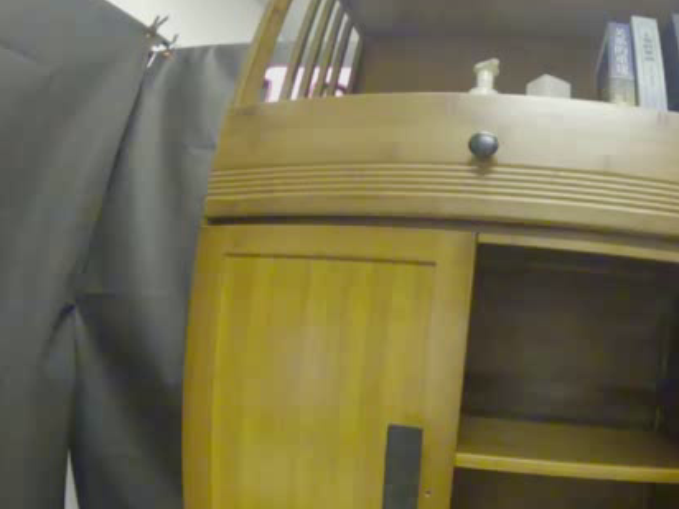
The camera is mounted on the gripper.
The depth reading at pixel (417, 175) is 54 cm.
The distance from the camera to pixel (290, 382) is 53 cm.
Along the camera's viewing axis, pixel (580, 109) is 50 cm out.
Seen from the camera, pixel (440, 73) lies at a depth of 94 cm.
